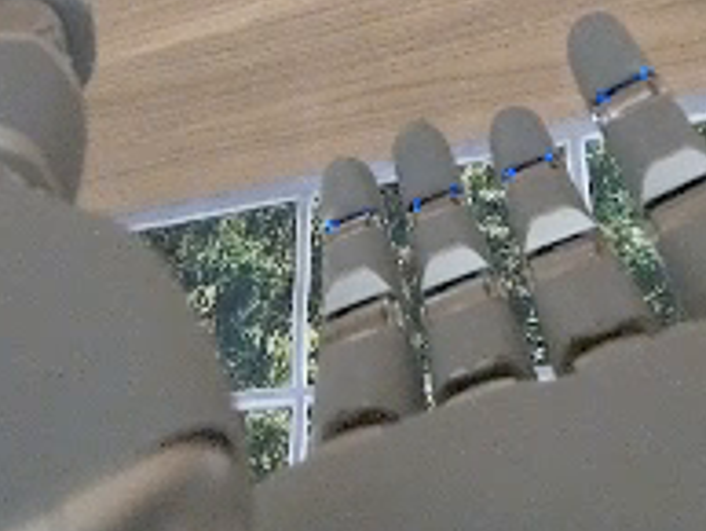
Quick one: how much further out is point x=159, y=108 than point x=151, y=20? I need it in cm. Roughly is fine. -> 8 cm
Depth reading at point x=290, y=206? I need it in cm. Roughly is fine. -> 60 cm
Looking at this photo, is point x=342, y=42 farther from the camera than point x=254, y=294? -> No
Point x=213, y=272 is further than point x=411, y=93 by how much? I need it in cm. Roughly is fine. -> 13 cm
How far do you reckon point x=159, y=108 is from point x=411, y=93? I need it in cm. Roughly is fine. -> 16 cm
